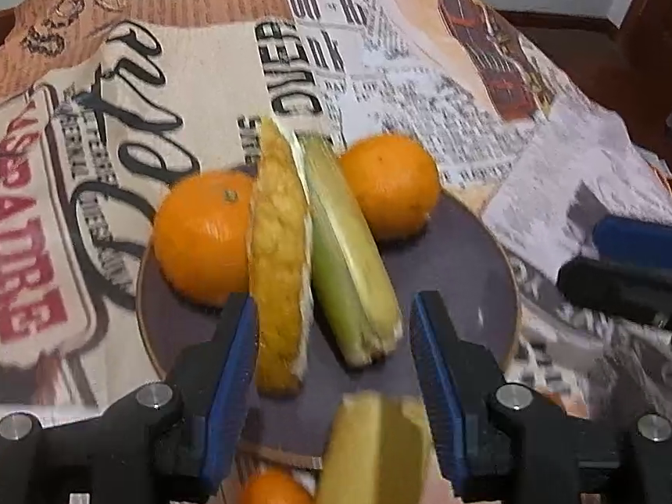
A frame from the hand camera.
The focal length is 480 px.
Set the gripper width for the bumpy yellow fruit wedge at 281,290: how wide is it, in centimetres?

About 2.3 centimetres

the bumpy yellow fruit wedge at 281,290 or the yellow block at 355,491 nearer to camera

The yellow block

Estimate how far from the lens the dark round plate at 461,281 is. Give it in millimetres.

About 254 millimetres

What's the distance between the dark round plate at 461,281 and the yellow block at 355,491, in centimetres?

About 14.3 centimetres

